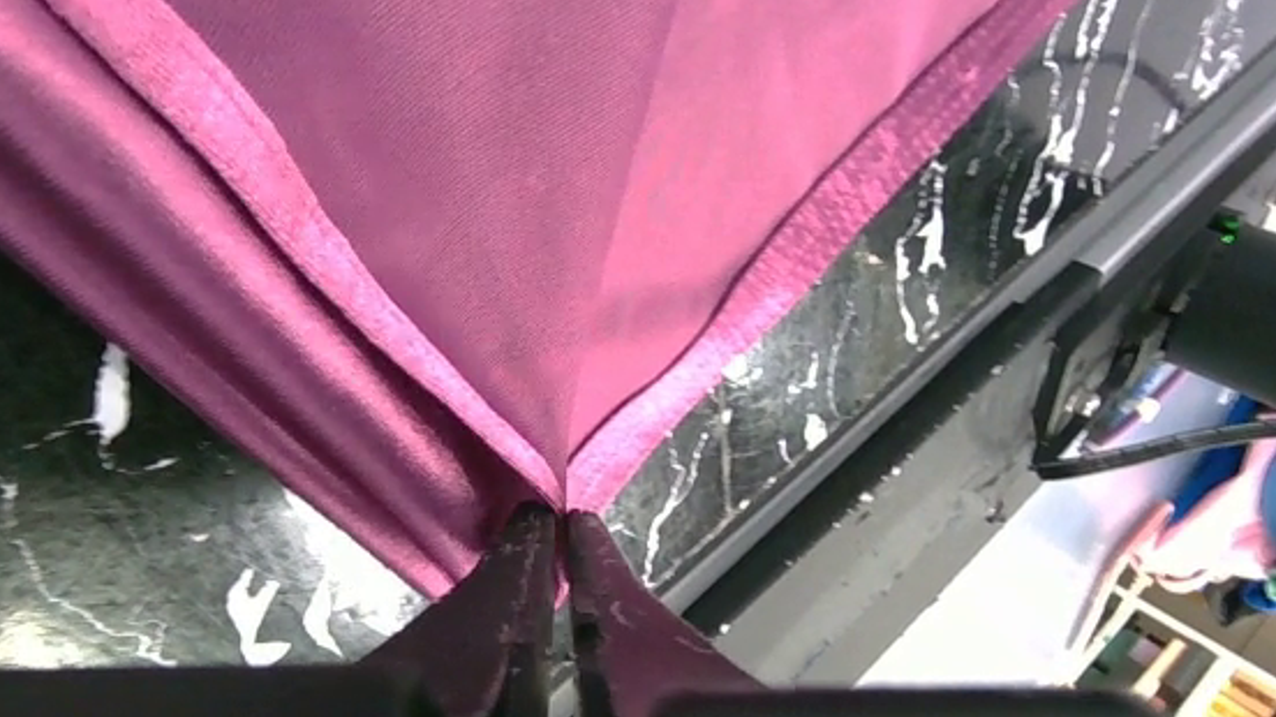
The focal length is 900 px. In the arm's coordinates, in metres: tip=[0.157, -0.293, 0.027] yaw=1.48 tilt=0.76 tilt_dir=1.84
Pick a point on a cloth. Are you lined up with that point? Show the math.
Cloth: at (431, 158)
Where the gripper would land if it went straight down: (504, 480)
Offset right in the picture ≈ -0.011 m
Offset up in the picture ≈ 0.061 m
Picture right, in the arm's axes = (cos(yaw), sin(yaw)) = (cos(1.48), sin(1.48)) = (0.091, 0.996)
Picture up, in the arm's axes = (-sin(yaw), cos(yaw)) = (-0.996, 0.091)
Move = offset right × picture right + offset up × picture up = -0.011 × (0.091, 0.996) + 0.061 × (-0.996, 0.091) = (-0.062, -0.005) m
Target = tip + move = (0.157, -0.293) + (-0.062, -0.005) = (0.095, -0.298) m
Distance to move = √((-0.062)² + (-0.005)²) = 0.062 m
Lined up (within 0.02 m)? 0.062 ≥ 0.02, so no
